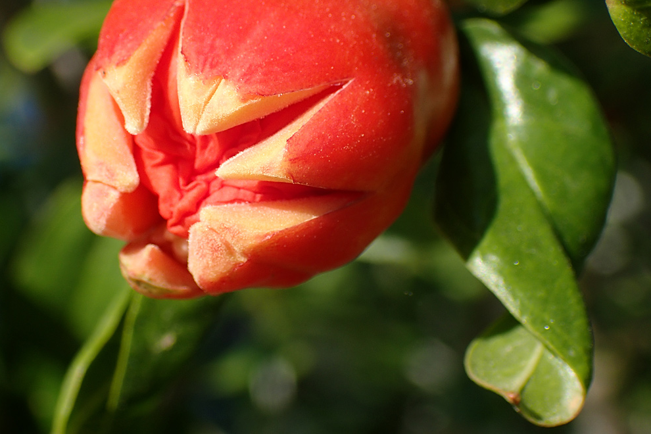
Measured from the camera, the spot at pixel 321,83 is 62 millimeters away.
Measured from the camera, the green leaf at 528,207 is 72 millimeters away.
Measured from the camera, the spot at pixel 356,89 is 63 millimeters away.
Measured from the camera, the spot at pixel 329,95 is 62 millimeters away.
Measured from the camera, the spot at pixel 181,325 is 82 millimeters away.
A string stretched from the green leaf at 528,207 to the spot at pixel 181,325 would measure 29 millimeters.
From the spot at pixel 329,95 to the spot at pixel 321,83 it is 1 millimeter.
